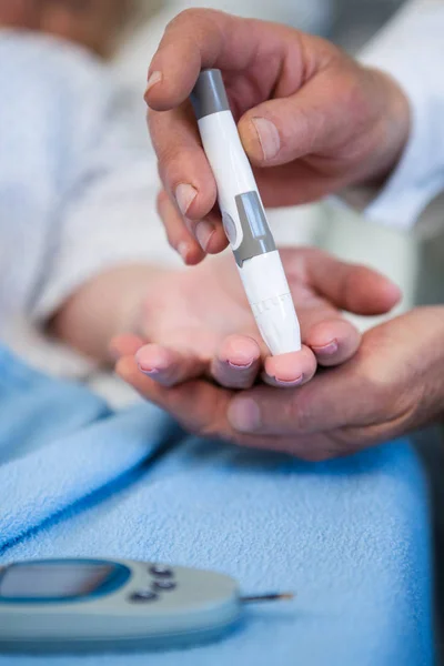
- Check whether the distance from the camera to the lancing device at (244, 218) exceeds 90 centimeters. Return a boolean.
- false
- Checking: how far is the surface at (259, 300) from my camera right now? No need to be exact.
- 43 centimeters
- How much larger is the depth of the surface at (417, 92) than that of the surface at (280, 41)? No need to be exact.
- 10 centimeters
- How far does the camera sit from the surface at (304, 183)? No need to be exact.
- 52 centimeters
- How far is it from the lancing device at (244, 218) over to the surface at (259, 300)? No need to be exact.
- 3 centimeters
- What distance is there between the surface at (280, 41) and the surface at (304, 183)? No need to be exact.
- 7 centimeters
